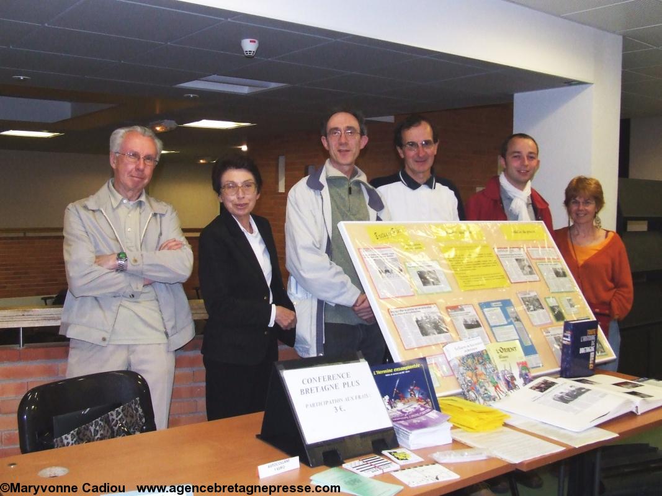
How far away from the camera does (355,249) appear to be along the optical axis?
2.44 meters

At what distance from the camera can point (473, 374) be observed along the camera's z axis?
7.70 ft

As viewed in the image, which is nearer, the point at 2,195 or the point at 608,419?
the point at 608,419

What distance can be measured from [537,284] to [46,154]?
42.7 ft

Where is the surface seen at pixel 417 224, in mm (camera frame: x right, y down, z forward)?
(362, -100, 2688)

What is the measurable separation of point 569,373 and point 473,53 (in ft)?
8.16

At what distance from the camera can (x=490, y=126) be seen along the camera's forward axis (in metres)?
8.93

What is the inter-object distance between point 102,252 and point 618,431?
2178 mm

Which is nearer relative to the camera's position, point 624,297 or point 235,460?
point 235,460

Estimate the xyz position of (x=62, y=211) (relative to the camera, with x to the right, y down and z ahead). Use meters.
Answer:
(-5.89, -0.81, 14.03)

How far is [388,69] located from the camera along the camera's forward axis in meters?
4.93

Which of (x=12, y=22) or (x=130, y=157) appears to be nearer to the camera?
(x=130, y=157)

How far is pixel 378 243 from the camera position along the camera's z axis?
2518 millimetres

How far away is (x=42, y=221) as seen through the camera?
13.6m

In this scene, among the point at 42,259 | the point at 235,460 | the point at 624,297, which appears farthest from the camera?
the point at 42,259

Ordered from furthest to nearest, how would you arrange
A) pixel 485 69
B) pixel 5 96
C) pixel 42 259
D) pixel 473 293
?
1. pixel 42 259
2. pixel 5 96
3. pixel 485 69
4. pixel 473 293

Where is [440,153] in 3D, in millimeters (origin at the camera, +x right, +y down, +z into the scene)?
(1440, -1241, 8398)

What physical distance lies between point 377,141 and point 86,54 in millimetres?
4664

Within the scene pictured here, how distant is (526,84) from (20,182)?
11.4m

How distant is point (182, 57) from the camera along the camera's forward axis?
181 inches

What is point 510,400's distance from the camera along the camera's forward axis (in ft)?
7.59

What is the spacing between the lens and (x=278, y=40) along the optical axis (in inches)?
160

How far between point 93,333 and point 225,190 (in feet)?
2.75
